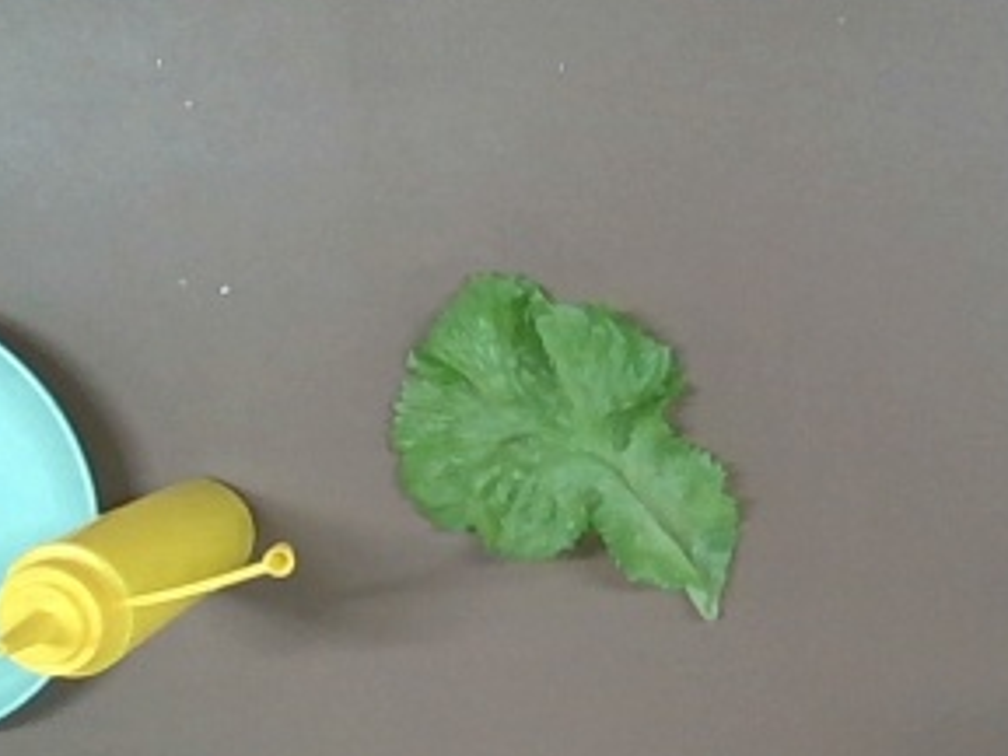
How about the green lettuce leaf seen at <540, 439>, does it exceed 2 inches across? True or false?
true
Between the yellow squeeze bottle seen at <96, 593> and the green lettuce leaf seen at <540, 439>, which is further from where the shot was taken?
the green lettuce leaf
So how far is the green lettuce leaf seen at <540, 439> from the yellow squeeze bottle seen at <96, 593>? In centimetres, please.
19.4 centimetres
